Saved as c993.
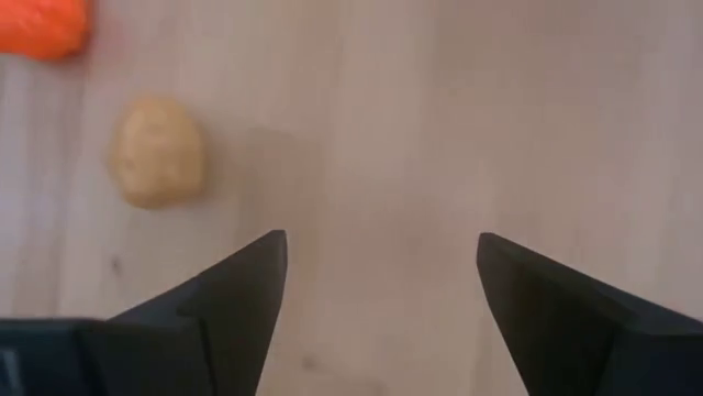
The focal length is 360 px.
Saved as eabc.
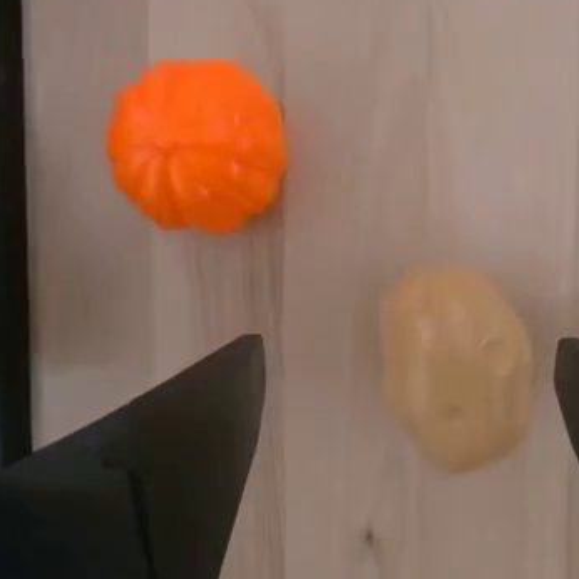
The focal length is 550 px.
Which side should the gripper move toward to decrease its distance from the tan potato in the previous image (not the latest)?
Left.

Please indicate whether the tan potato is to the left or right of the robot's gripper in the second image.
Right.

